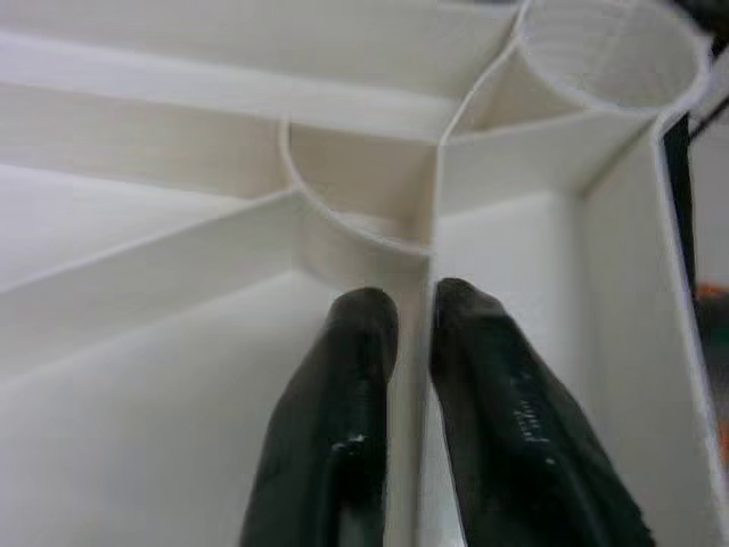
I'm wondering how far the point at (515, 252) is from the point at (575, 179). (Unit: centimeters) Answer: 2.9
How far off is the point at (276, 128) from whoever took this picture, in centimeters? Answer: 12.4
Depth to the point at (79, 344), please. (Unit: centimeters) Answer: 11.8
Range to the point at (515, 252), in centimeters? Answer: 13.4
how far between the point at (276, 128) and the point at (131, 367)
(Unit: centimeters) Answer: 7.3
